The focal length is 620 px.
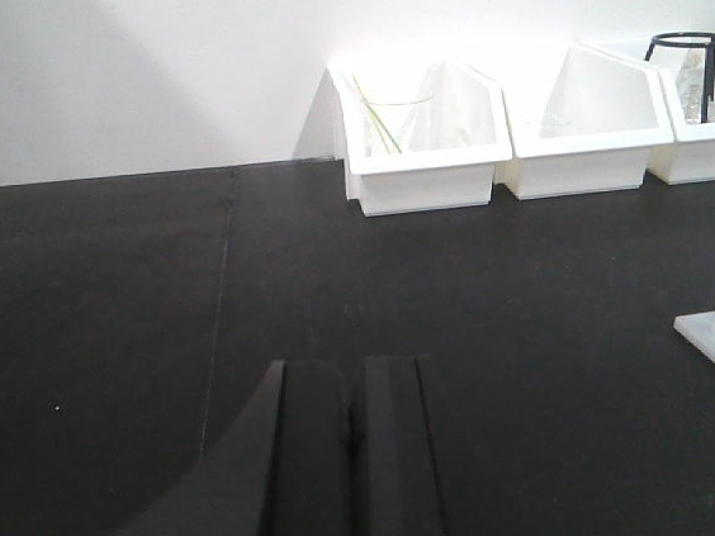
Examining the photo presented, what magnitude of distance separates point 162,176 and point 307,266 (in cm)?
32.4

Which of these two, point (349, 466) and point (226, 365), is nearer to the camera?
point (349, 466)

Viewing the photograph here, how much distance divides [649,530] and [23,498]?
31.5 centimetres

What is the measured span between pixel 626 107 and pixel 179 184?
20.06 inches

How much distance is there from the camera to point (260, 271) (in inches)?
21.38

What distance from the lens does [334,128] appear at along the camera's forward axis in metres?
0.795

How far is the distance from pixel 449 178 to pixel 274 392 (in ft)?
1.758

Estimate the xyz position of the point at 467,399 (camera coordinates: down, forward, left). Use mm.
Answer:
(80, 384, -67)

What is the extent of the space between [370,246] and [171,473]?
288mm

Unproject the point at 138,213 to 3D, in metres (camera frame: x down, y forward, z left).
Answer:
(-0.059, 0.676, 0.238)

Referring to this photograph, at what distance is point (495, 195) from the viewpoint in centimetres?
66.2

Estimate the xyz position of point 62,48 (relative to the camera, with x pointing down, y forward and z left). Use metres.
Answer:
(-0.255, 0.716, 0.342)

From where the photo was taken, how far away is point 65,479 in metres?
0.344

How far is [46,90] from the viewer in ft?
2.413

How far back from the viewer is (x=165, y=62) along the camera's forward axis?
2.424ft

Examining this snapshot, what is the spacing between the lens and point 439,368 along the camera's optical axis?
1.352 ft

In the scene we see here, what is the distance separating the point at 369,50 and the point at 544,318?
0.447 metres

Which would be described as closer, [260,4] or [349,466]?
[349,466]

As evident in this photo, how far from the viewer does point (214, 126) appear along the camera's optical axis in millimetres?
782

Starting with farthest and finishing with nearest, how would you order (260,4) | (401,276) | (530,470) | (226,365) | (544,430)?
(260,4) → (401,276) → (226,365) → (544,430) → (530,470)

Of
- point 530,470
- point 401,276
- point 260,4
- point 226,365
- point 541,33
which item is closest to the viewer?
point 530,470

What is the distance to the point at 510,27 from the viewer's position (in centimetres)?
77.2
